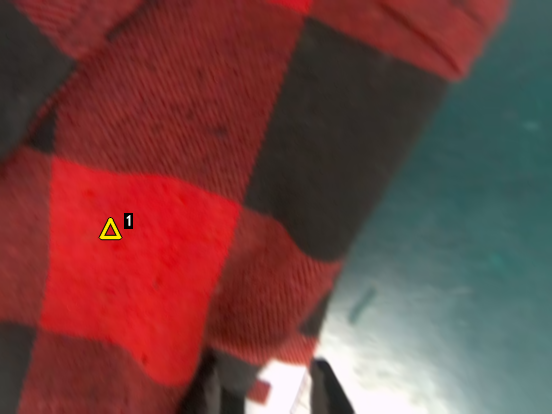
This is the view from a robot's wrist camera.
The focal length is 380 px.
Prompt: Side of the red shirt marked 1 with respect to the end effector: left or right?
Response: left

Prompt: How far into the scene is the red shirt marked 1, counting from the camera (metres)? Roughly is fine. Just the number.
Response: 0.08

